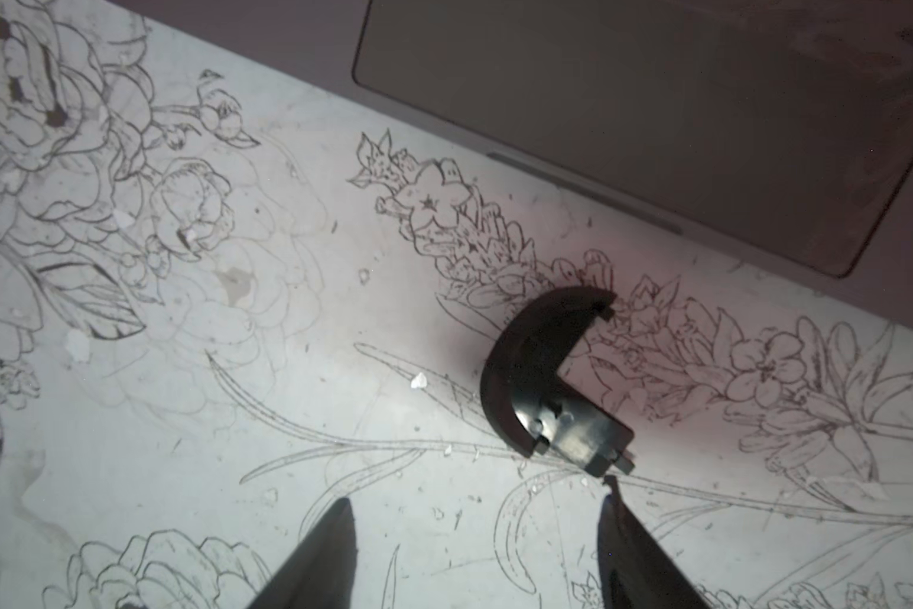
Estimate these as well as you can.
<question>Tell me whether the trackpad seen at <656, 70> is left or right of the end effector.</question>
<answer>Right</answer>
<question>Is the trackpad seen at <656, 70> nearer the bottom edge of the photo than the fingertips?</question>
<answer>No</answer>
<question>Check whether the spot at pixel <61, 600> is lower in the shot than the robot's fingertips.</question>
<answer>Yes</answer>
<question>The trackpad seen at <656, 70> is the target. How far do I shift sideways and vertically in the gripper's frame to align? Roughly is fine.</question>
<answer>Right: 4 cm and up: 9 cm</answer>
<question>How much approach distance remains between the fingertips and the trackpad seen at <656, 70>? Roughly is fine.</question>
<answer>5 cm</answer>
